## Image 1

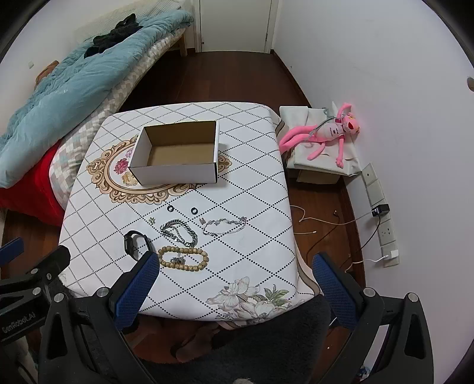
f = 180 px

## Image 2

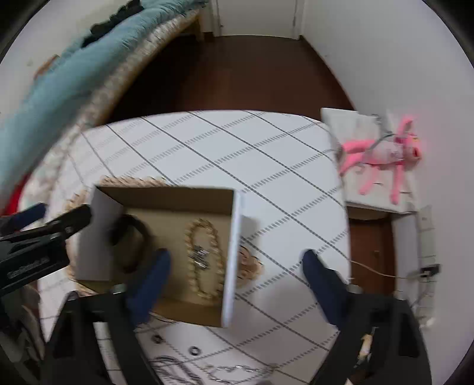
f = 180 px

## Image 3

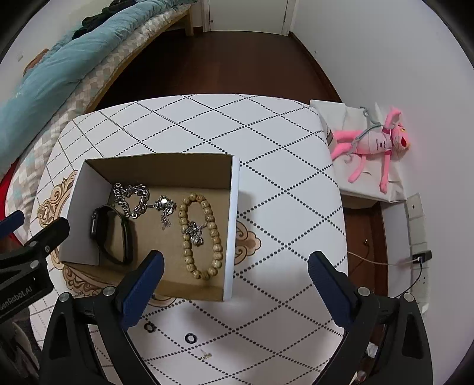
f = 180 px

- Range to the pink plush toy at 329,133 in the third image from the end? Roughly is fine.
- 73 centimetres, roughly.
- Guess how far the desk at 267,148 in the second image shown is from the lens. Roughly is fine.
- It's 25 centimetres away.
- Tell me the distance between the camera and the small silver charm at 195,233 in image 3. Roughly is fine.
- Close to 20 centimetres.
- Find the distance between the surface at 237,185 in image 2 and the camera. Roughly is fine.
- Looks like 24 centimetres.
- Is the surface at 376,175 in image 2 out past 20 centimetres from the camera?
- Yep.
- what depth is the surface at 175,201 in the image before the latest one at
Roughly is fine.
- Depth: 19 centimetres.
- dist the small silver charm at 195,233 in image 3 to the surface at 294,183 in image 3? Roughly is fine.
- 13 centimetres
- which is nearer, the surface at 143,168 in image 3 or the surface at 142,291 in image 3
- Should be the surface at 142,291 in image 3.
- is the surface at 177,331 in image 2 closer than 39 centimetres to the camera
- Yep.
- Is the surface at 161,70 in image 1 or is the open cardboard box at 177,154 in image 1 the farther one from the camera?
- The surface at 161,70 in image 1 sits farther back.
